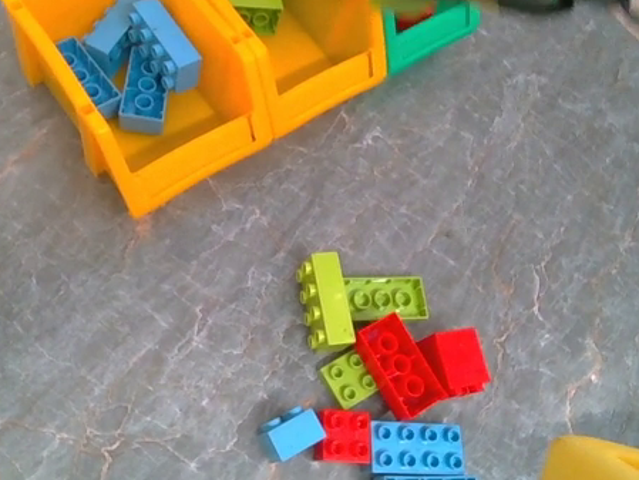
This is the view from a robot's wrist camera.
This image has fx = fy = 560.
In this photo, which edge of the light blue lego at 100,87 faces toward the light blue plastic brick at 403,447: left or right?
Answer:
right
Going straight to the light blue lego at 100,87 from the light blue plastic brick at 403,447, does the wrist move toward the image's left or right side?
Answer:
left
